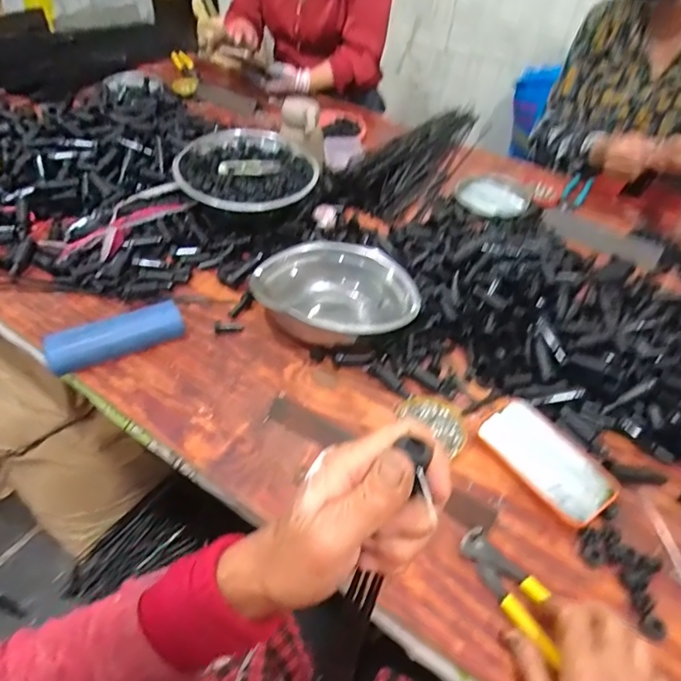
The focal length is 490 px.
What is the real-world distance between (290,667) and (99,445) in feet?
2.10

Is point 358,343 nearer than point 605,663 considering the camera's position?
No

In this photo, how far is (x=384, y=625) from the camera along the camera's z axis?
18.12 inches

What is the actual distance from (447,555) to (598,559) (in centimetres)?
14.9

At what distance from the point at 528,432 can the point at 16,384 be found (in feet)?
2.76

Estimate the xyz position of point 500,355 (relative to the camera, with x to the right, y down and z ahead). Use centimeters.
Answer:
(20.4, 1.9, 62.6)

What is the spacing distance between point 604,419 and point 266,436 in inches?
15.74

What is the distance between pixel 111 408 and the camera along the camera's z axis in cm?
59.2

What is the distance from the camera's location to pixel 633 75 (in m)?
1.10

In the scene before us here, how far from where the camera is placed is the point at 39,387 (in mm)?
875

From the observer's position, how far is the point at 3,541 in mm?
1181

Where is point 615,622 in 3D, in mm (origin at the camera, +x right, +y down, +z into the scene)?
(219, 225, 390)

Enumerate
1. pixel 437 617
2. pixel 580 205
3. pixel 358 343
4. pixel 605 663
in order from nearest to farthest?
1. pixel 605 663
2. pixel 437 617
3. pixel 358 343
4. pixel 580 205

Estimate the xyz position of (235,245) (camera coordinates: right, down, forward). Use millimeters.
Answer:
(-163, -147, 761)

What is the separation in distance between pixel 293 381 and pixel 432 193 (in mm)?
539

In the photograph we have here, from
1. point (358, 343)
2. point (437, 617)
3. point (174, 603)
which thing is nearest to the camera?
point (174, 603)

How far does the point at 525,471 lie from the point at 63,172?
85.1cm

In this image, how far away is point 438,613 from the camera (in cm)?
43.5

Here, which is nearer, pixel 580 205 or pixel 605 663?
pixel 605 663

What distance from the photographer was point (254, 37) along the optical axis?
3.965 feet

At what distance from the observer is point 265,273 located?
672 millimetres

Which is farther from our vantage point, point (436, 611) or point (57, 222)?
point (57, 222)

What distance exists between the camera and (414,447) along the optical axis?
247 millimetres
